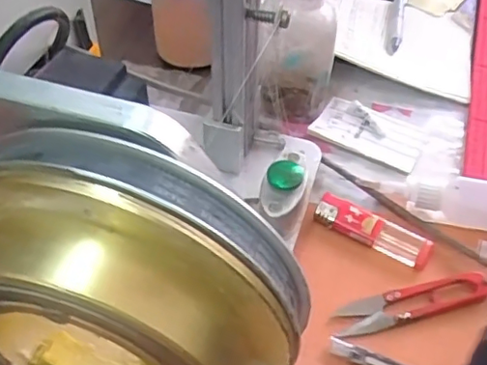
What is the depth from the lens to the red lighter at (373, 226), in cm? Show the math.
Opposite edges: (318, 203), (428, 258)
Actual size across the line of sight ≈ 8.4 cm
Size in pixels = √((428 - 318)² + (258 - 203)²) = 123 px
Focal length ≈ 580 px
Distance = focal length · actual size / size in pixels = 580 · 8.4 / 123 = 39.6 cm
